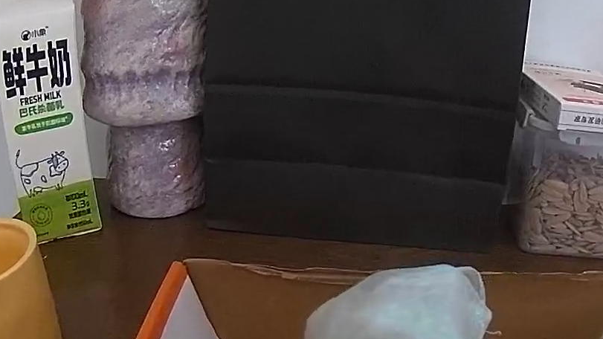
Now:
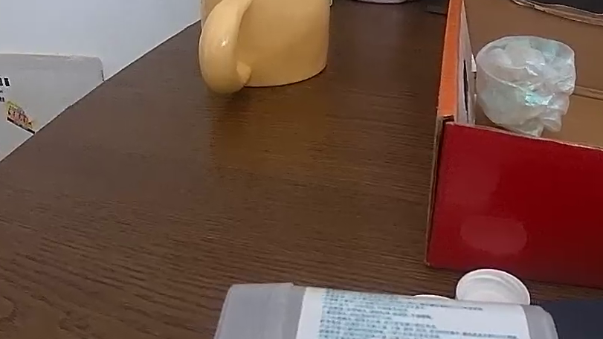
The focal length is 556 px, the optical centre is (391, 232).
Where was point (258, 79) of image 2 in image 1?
out of view
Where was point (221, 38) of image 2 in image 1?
out of view
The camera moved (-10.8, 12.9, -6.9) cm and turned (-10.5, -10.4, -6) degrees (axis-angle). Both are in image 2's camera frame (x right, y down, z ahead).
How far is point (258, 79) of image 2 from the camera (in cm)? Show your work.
Match in image 1: out of view, so can't triangulate
Depth: about 37.8 cm
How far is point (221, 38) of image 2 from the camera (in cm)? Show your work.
Match in image 1: out of view, so can't triangulate
Depth: about 31.2 cm
